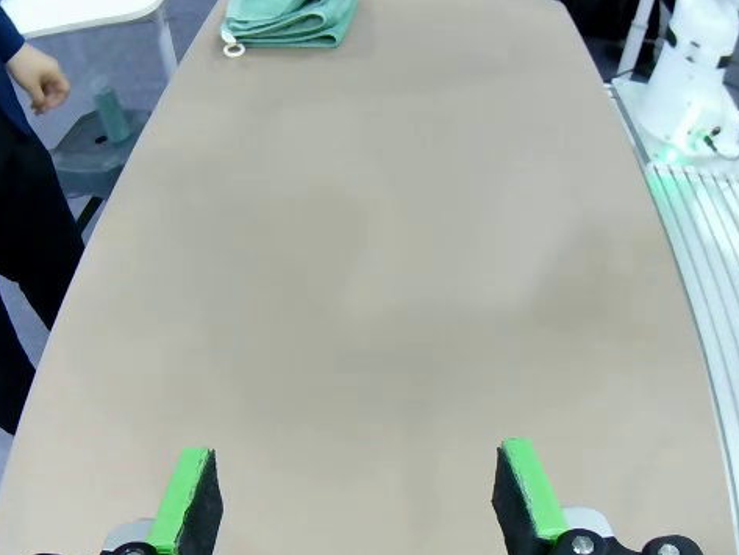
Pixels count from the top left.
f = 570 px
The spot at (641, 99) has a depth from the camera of 91.1 cm.
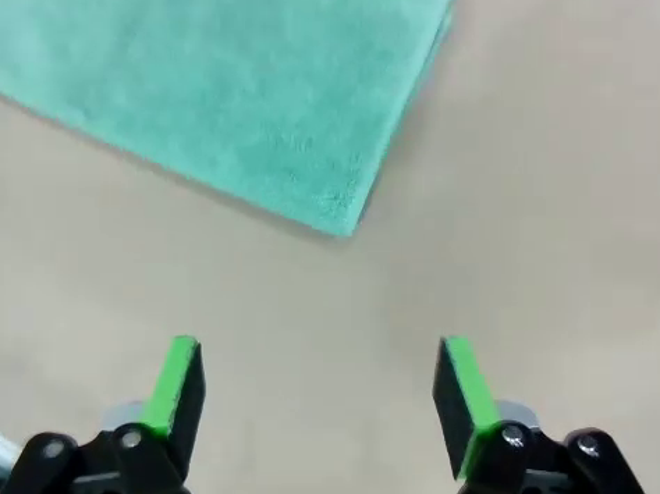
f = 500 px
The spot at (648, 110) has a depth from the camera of 29.2 cm.
